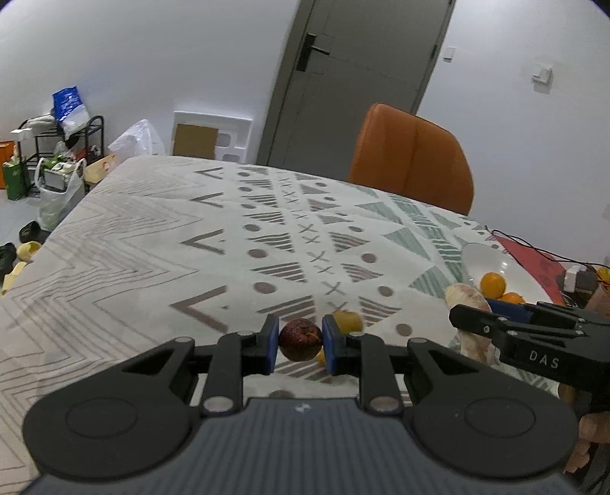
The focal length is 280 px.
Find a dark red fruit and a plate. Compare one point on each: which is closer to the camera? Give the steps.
Dark red fruit: at (301, 336), depth ≈ 12.8 cm
Plate: at (479, 258), depth ≈ 35.4 cm
Depths: 12.8 < 35.4
Closer: dark red fruit
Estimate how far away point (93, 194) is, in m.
0.274
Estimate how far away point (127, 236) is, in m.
0.237
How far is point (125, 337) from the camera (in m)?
0.159
